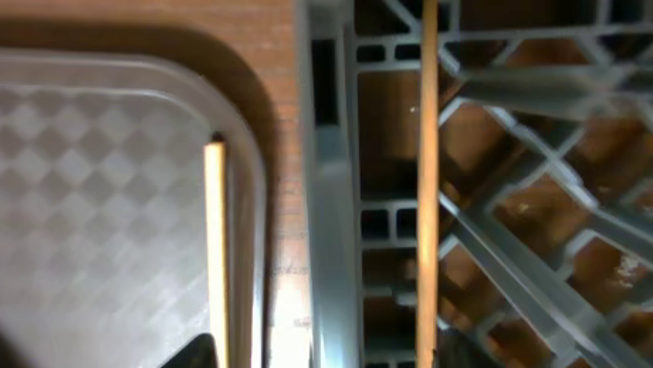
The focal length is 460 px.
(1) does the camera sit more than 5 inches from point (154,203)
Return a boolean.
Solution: True
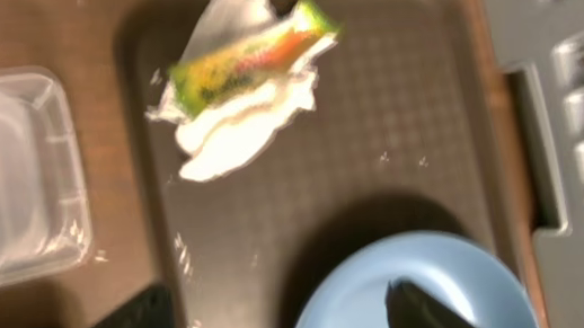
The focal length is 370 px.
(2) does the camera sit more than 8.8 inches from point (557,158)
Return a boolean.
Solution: True
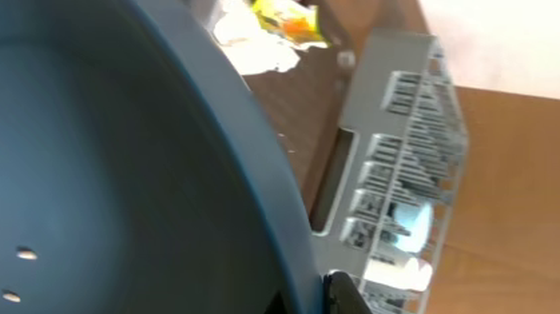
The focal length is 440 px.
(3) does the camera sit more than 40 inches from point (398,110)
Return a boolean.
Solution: False
